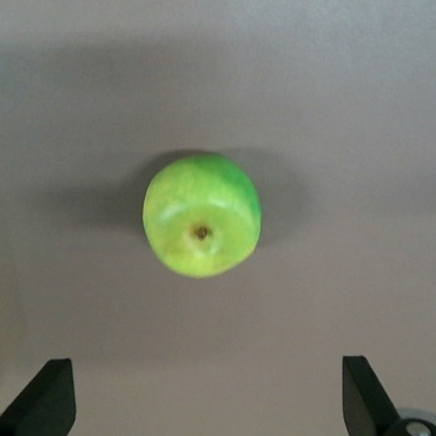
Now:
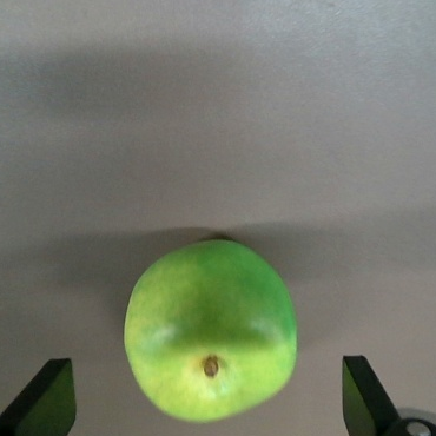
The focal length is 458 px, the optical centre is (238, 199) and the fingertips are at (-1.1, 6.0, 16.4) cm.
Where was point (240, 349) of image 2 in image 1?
[222, 220]
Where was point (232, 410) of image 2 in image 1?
[216, 267]
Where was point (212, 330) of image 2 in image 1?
[203, 205]
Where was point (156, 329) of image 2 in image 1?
[165, 204]
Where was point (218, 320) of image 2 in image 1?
[207, 199]
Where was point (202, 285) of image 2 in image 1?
[197, 175]
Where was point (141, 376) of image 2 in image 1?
[155, 238]
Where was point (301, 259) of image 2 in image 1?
[268, 173]
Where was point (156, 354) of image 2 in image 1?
[165, 220]
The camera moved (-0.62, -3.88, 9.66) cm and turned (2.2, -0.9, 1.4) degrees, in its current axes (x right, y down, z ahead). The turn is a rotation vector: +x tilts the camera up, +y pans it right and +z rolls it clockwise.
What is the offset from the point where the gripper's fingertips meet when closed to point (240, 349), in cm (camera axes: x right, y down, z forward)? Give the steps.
Same point in image 1: (222, 220)
Lens distortion: small
With the camera's turn undone = (222, 220) rotated by (-2.2, 0.9, -1.4) degrees = (230, 238)
Parallax in y = 238 - 349 = -111 px
Pixels from centre = 238 - 199 = 39 px
Depth = (focal length * move down - pixels from centre * move ahead) / parallax = (458 * (-3.88) - 39 * 9.66) / (-111) = (-1777.04 - 376.74) / (-111) = -2153.78 / (-111) = 19.4 cm
Right of the camera = (x - centre x) * depth / focal length = (240 - 238) * 19.4 / 458 = 0.1 cm
Down from the camera = (y - centre y) * depth / focal length = (349 - 199) * 19.4 / 458 = 6.4 cm
From the fingertips = (right, down, depth) - fingertips = (0.1, 6.4, 19.4) - (-1.1, 6.0, 16.4) = (1.2, 0.4, 3.0) cm
If I closed now, would that point be between the fingertips? no
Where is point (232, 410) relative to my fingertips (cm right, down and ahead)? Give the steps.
Same point in image 1: (216, 267)
Lens distortion: small
With the camera's turn undone = (216, 267) rotated by (-2.2, 0.9, -1.4) degrees = (225, 285)
Parallax in y = 285 - 410 = -125 px
Pixels from centre = 285 - 199 = 86 px
Depth = (focal length * move down - pixels from centre * move ahead) / parallax = (458 * (-3.88) - 86 * 9.66) / (-125) = (-1777.04 - 830.76) / (-125) = -2607.8 / (-125) = 20.9 cm
Right of the camera = (x - centre x) * depth / focal length = (232 - 238) * 20.9 / 458 = -0.3 cm
Down from the camera = (y - centre y) * depth / focal length = (410 - 199) * 20.9 / 458 = 9.6 cm
From the fingertips = (right, down, depth) - fingertips = (-0.3, 9.6, 20.9) - (-1.1, 6.0, 16.4) = (0.8, 3.6, 4.5) cm
If I closed now, would that point be between the fingertips? no
